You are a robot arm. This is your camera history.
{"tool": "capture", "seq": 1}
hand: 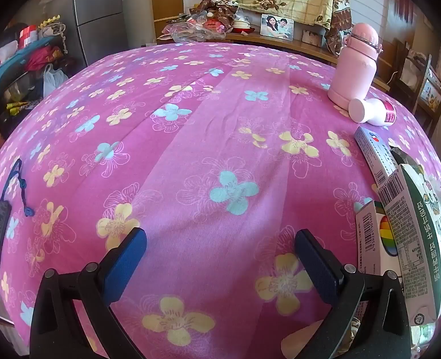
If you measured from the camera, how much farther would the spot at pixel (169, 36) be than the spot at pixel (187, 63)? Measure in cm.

59.4 cm

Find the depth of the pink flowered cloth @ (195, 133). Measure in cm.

17.4 cm

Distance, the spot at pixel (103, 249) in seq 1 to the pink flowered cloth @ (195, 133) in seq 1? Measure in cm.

13.6 cm

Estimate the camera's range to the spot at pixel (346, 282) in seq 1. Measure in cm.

5.2 cm

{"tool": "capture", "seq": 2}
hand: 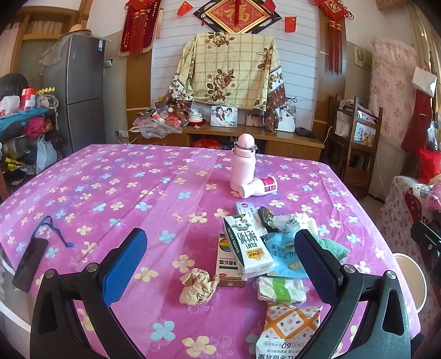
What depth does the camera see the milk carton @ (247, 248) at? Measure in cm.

25.2 cm

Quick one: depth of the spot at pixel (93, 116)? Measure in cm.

139.9 cm

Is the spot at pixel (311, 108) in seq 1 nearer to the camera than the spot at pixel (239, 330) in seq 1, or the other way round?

the spot at pixel (239, 330) in seq 1

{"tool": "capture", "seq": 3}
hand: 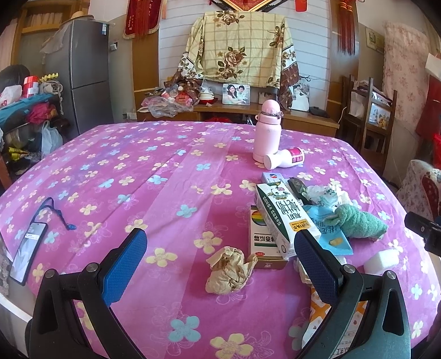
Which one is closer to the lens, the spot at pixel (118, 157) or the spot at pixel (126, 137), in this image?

the spot at pixel (118, 157)

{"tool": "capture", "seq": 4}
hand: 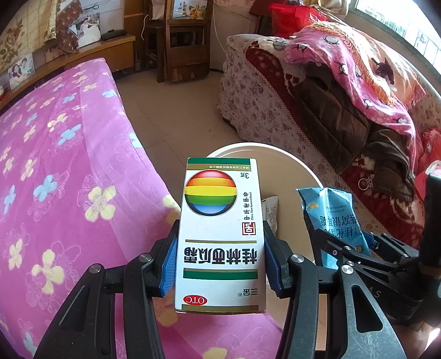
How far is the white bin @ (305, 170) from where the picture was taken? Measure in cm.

32.6 cm

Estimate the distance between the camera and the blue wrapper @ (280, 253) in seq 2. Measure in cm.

29.6 cm

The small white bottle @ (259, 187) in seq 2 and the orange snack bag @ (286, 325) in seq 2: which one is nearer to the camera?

the orange snack bag

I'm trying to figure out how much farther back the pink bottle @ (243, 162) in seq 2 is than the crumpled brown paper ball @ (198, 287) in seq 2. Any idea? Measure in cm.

26.5 cm

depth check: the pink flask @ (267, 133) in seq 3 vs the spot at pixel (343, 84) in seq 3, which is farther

the spot at pixel (343, 84) in seq 3

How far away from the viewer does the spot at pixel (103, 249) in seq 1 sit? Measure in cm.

10.2 cm

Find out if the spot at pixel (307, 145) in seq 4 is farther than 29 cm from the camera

yes

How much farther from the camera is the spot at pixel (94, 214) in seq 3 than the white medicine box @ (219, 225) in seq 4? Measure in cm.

18.2 cm

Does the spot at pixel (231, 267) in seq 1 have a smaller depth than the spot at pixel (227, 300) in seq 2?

yes

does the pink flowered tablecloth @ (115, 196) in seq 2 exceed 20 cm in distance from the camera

yes

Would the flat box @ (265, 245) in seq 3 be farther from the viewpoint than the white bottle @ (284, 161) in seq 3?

no

